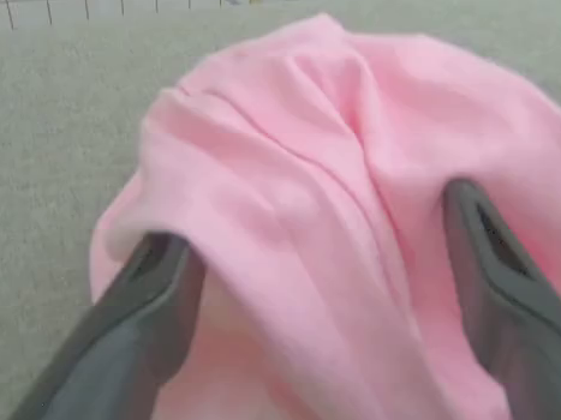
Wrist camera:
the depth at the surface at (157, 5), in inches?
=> About 31.7in.
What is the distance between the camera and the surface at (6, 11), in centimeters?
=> Roughly 73.7cm from the viewpoint.
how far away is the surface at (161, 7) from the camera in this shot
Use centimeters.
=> Around 81.0cm.
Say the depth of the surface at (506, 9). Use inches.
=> It's 15.8in away.
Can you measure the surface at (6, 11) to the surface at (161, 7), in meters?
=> I get 0.196m.
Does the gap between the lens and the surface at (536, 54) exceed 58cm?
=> No
